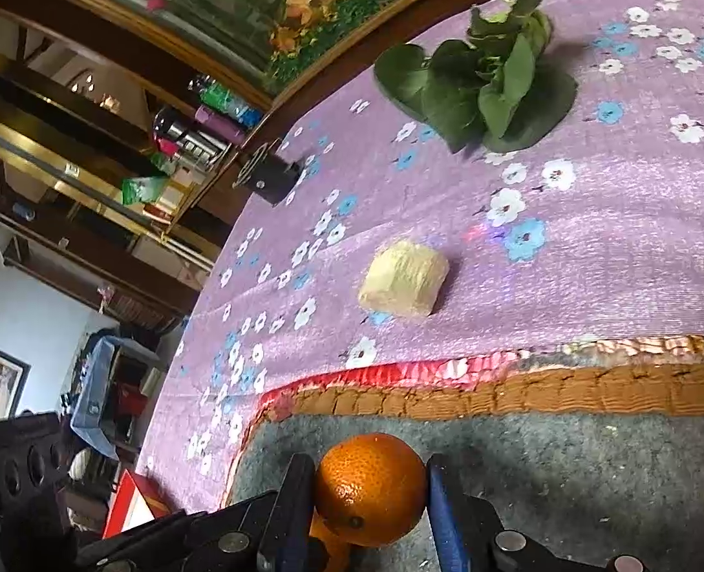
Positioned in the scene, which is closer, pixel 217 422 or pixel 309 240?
pixel 217 422

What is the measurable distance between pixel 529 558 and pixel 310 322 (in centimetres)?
24.2

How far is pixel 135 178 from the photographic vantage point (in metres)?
1.865

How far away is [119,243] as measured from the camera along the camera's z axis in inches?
154.17

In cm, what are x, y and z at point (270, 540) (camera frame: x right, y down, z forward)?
(-1.8, 5.3, 7.1)

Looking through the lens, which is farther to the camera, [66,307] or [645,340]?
[66,307]

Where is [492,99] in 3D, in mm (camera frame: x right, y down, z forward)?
(85, -121, 220)

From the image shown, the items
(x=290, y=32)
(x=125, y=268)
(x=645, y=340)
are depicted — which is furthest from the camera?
(x=125, y=268)

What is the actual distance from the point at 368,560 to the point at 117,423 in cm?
422.7

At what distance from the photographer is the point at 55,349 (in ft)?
13.473

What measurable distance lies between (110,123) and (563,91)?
2.466m

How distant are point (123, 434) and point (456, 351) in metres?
4.264

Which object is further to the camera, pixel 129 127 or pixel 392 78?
pixel 129 127

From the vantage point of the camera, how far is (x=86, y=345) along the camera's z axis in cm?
413.6

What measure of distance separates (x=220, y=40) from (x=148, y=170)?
1.067 metres

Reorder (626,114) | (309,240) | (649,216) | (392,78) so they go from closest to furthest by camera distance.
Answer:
(649,216) → (626,114) → (392,78) → (309,240)

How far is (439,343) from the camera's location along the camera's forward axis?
181 mm

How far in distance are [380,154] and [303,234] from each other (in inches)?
4.26

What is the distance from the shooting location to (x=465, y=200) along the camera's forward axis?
231 mm

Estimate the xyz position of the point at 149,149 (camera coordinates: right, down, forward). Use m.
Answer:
(-1.163, -0.847, 2.022)

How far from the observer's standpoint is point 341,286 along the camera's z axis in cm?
28.6

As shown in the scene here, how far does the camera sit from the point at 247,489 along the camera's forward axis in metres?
0.227

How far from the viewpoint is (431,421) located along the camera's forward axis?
159mm
